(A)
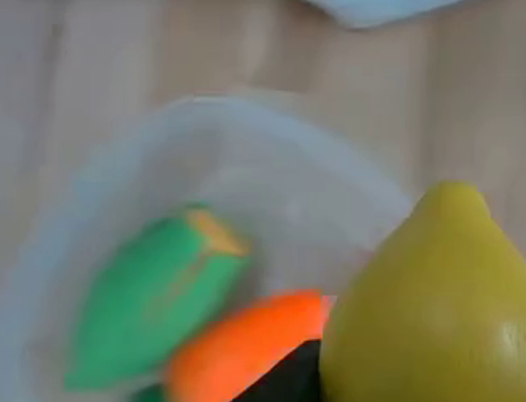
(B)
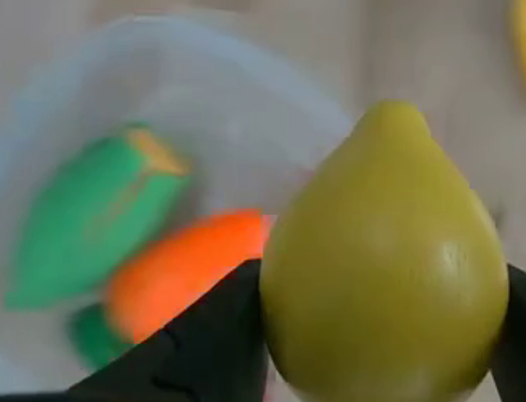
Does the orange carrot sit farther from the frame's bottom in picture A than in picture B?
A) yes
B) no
B
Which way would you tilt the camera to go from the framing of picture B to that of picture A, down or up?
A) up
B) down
A
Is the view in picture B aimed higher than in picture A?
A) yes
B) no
B
